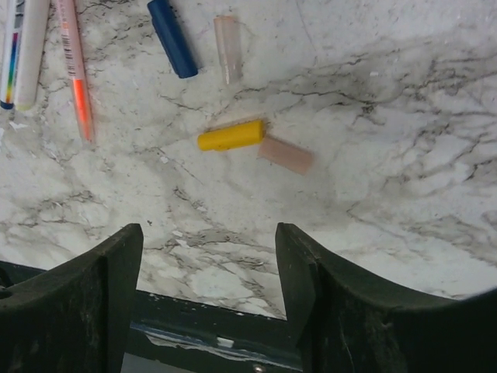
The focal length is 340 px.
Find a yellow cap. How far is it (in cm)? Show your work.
Position in the image: (242, 135)
Edge pixels: (199, 146), (262, 130)
Size in the image = sqrt((262 - 199)^2 + (146 - 130)^2) = 65 px
Actual size ≈ 4.0 cm
Depth = focal length * actual size / size in the image = 340 * 4.0 / 65 = 20.9 cm
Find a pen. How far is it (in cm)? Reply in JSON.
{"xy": [75, 61], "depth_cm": 20.8}
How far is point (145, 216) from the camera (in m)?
0.28
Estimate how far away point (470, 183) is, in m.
0.18
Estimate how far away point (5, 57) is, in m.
0.22
